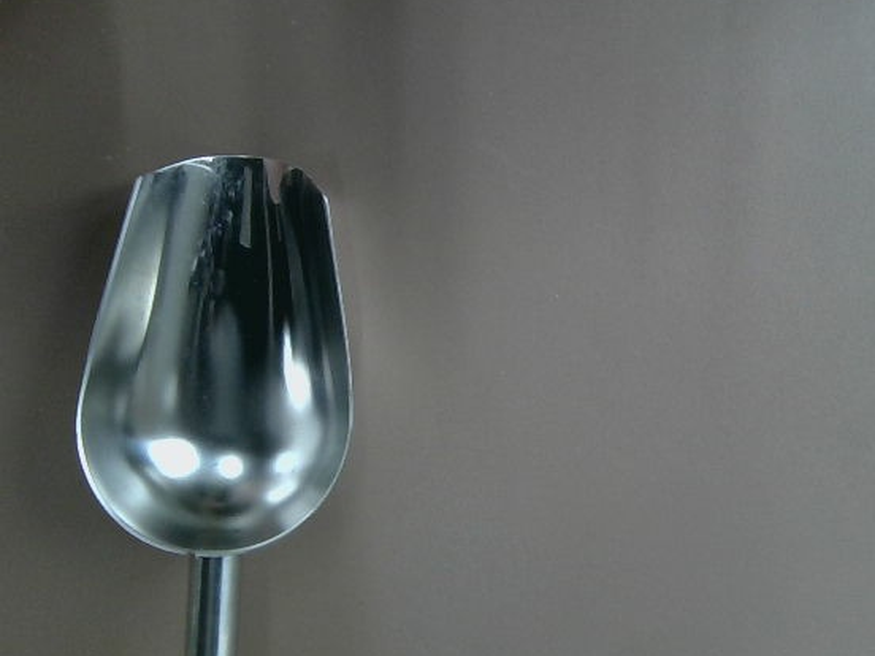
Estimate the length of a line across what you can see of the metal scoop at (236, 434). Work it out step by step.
Physical size ≈ 9.5 cm
Endpoints: (78, 434), (347, 434)
Apparent size = 347 - 78 = 269 px
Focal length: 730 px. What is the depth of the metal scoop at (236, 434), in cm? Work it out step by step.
Distance = focal length * physical size / apparent size = 730 * 9.5 / 269 = 25.8 cm
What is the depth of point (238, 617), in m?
0.321
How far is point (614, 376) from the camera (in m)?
0.317
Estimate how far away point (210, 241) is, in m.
0.273
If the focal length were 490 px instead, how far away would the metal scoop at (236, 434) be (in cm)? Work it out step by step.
Distance = focal length * physical size / apparent size = 490 * 9.5 / 269 = 17.3 cm
